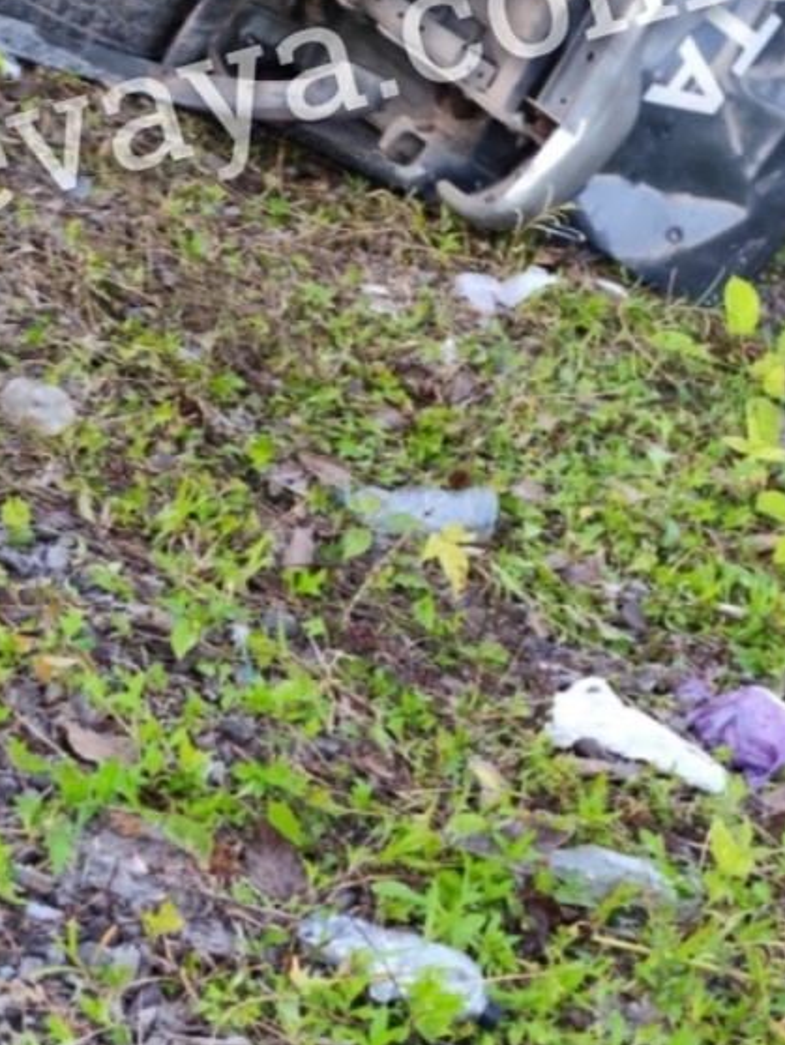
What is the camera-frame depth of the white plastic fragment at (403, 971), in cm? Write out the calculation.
Opposite edges: (301, 941), (486, 987)
Actual size across the line of sight ≈ 23.8 cm
Size in the image = √((486 − 301)² + (987 − 941)²) = 191 px
Focal length ≈ 2080 px
Depth = focal length × actual size ÷ size in the image = 2080 × 23.8 ÷ 191 = 259.2 cm
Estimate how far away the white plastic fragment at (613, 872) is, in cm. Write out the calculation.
Opposite edges: (550, 872), (671, 878)
Actual size across the line of sight ≈ 16.7 cm
Size in the image = √((671 − 550)² + (878 − 872)²) = 121 px
Depth = focal length × actual size ÷ size in the image = 2080 × 16.7 ÷ 121 = 287.1 cm
